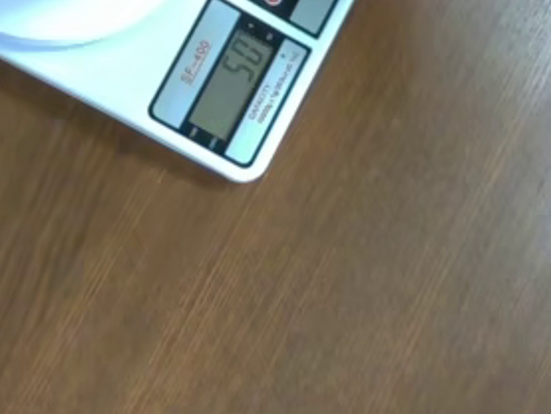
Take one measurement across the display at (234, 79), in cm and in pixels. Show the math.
Actual span ~ 5.0 cm
Edge pixels: (207, 130), (256, 39)
Span in the image = sqrt((256 - 207)**2 + (130 - 39)**2) = 103 px
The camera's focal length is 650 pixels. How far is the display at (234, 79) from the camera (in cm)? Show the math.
Depth = focal length * actual span / span in the image = 650 * 5.0 / 103 = 31.6 cm
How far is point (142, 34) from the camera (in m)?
0.305
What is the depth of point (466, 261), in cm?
32.0
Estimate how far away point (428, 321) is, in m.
0.317
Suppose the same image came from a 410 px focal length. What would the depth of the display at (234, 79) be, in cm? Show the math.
Depth = focal length * actual span / span in the image = 410 * 5.0 / 103 = 19.9 cm
